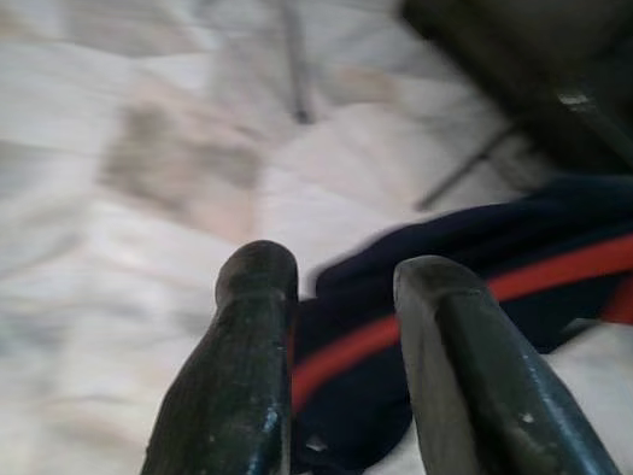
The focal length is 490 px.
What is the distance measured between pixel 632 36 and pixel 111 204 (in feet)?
3.491

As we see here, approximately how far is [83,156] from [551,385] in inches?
40.13

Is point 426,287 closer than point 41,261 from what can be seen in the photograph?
Yes

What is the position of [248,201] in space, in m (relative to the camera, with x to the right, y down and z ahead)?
(-0.137, -0.071, 1.008)

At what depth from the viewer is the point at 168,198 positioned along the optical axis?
0.953 m

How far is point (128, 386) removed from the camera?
77.4 cm

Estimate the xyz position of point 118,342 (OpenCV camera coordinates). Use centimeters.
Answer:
(-32.5, 17.4, 79.9)

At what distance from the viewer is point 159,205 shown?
939 mm

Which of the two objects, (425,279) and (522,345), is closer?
(522,345)

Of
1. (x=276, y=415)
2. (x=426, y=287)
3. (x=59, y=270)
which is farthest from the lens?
(x=59, y=270)

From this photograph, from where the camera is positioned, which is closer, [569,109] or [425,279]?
[425,279]

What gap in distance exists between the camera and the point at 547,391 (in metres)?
0.061

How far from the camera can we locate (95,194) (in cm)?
91.1

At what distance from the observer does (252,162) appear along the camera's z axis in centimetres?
107.1

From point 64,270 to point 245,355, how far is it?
87.7 centimetres

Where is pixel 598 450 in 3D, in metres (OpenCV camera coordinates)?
(0.034, 0.026, 0.059)

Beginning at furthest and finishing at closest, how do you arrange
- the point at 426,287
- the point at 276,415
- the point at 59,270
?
the point at 59,270, the point at 426,287, the point at 276,415

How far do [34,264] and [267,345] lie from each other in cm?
89.4

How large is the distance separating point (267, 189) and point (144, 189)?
9.75 inches

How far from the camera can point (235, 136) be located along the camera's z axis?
43.17 inches

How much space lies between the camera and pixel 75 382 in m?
0.762

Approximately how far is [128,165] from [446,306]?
3.226 ft

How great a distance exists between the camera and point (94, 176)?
3.050 ft
